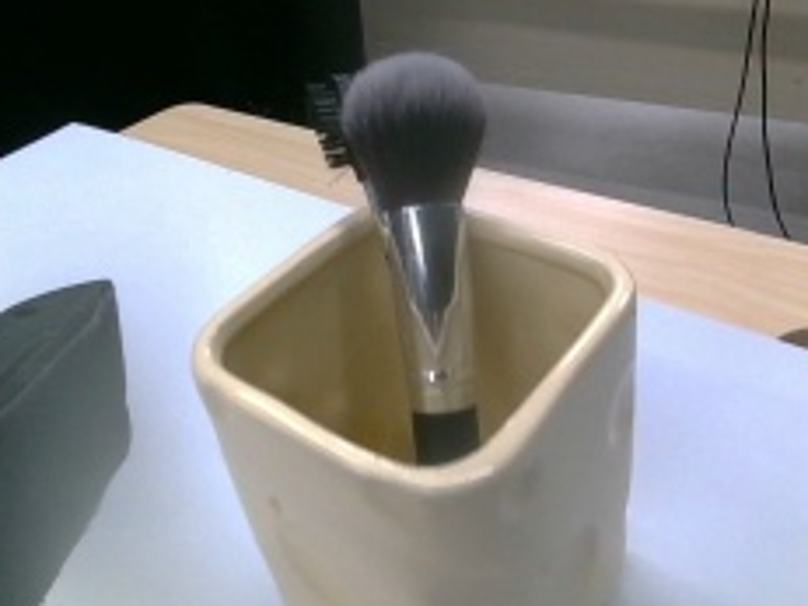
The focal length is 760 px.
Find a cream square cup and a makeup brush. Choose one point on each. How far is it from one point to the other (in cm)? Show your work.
Cream square cup: pixel (445, 565), depth ~ 14.1 cm
Makeup brush: pixel (414, 106), depth ~ 17.8 cm
Difference across the image ~ 9.3 cm
Depth difference = 17.8 - 14.1 = 3.7 cm
Straight-line distance = sqrt(difference across the image**2 + depth difference**2) = sqrt(9.3**2 + 3.7**2) = 10.0 cm
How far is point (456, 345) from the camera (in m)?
0.183
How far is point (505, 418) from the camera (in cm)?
22.1
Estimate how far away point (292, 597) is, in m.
0.201
